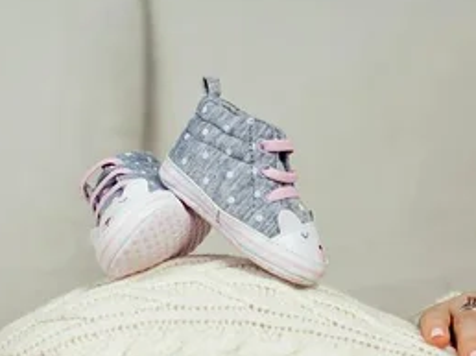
Prompt: Find the distance between the white rubber sole at (240, 231) and the camera. No need to be exact. Answer in a sentence.
Response: It's 1.1 m away.

Prompt: Give me the depth of the pair of baby shoes. No need to be exact. Tell me briefly.
Response: Approximately 1.1 m.

Prompt: Give me the depth of the spot at (427, 117). No need to be exact. Tell me briefly.
Response: 1.4 m or so.

Prompt: Pick the farther one: the spot at (166, 192) or the spot at (454, 96). Answer in a sentence.
Response: The spot at (454, 96) sits farther back.

